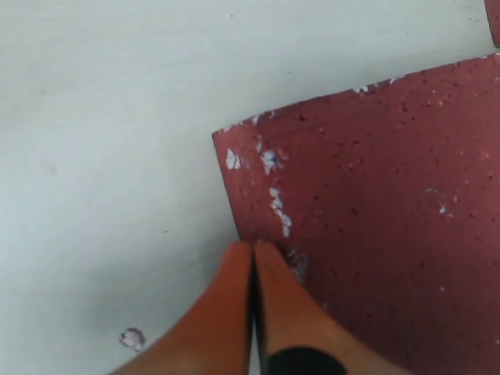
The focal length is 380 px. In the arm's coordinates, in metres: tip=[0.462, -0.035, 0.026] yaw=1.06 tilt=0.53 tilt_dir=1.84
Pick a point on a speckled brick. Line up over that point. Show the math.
Speckled brick: pixel (372, 181)
Where the gripper would land: (217, 249)
Error right in the picture ≈ 0.032 m
Error up in the picture ≈ 0.028 m
Picture right, in the arm's axes = (cos(yaw), sin(yaw)) = (cos(1.06), sin(1.06)) = (0.489, 0.872)
Picture up, in the arm's axes = (-sin(yaw), cos(yaw)) = (-0.872, 0.489)
Move = error right · picture right + error up · picture up = 0.032 · (0.489, 0.872) + 0.028 · (-0.872, 0.489) = (-0.009, 0.042) m
Target = tip + move = (0.462, -0.035) + (-0.009, 0.042) = (0.453, 0.007) m
Length of the move = √((-0.009)² + 0.042²) = 0.043 m
Already lined up (within 0.02 m)? 0.043 ≥ 0.02, so no
